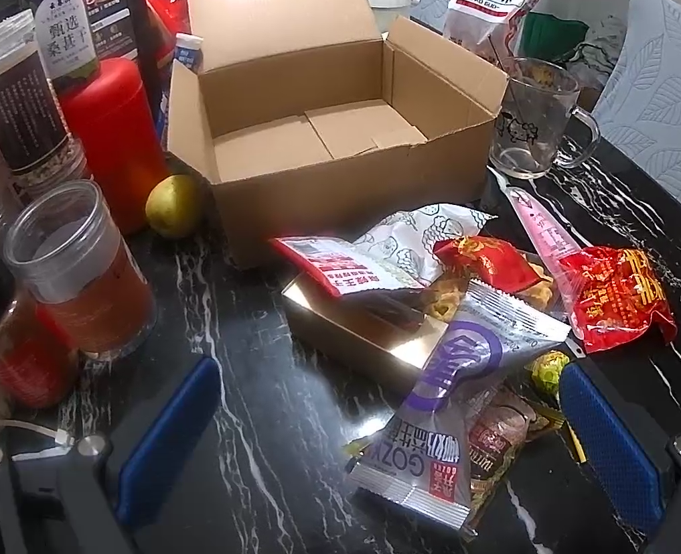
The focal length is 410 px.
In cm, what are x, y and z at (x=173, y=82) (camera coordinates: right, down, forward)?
(-16.1, -17.5, 33.1)

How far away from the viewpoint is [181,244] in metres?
0.355

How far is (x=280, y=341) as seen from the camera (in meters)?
0.287

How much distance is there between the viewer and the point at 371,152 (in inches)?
11.01

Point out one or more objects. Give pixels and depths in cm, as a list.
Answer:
- open cardboard box (321,121): 47.2 cm

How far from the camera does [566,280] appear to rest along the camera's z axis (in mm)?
278

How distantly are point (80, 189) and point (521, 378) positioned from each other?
1.083ft

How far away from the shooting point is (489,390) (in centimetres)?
19.5

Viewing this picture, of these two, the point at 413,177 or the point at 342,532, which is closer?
the point at 342,532

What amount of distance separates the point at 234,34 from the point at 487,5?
32.2cm

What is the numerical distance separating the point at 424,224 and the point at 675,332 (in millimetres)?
214

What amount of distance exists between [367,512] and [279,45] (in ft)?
1.525

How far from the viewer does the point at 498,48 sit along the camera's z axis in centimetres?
43.7

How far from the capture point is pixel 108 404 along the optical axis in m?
0.255

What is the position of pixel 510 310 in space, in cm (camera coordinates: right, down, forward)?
(8.9, 1.9, 20.3)

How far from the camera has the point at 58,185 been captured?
24.8 centimetres

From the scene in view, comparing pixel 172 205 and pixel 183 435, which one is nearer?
pixel 183 435

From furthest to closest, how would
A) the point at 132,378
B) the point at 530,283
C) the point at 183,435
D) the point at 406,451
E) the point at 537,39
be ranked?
the point at 537,39 > the point at 132,378 > the point at 530,283 > the point at 406,451 > the point at 183,435
